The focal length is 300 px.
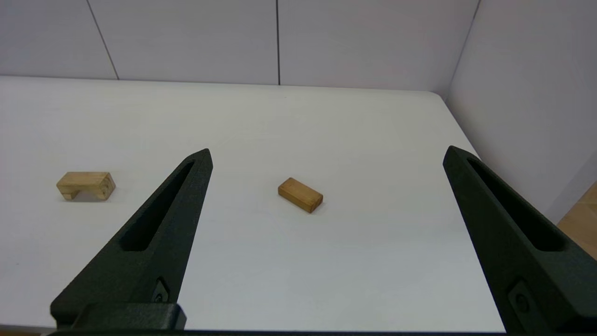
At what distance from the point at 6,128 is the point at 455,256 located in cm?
79.9

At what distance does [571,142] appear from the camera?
372mm

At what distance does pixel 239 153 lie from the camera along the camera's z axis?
0.522 meters

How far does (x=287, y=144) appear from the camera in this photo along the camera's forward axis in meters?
0.543

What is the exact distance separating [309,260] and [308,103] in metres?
0.397

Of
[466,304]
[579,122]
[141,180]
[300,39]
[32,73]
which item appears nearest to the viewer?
[466,304]

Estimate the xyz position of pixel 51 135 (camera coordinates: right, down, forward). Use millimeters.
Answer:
(-463, -64, 557)

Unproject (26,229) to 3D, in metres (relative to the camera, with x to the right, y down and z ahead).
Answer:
(-0.355, 0.078, 0.390)

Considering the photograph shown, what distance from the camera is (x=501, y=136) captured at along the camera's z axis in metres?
0.505

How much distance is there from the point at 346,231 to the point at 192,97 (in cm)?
48.3

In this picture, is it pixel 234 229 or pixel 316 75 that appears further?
pixel 316 75

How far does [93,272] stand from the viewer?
0.069 metres

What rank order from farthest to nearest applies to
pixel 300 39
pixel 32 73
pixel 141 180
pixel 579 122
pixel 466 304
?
pixel 32 73
pixel 300 39
pixel 141 180
pixel 579 122
pixel 466 304

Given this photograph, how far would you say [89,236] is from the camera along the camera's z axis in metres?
0.383

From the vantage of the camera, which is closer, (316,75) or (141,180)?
(141,180)

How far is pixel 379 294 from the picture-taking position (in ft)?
1.077

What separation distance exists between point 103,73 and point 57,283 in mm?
557

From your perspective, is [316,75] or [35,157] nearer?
[35,157]

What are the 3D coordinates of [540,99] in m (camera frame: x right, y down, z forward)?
(0.341, -0.100, 0.422)

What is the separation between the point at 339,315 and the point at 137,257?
28.1 cm

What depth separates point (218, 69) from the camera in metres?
0.690

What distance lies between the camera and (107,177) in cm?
43.7

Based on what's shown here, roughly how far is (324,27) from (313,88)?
141mm
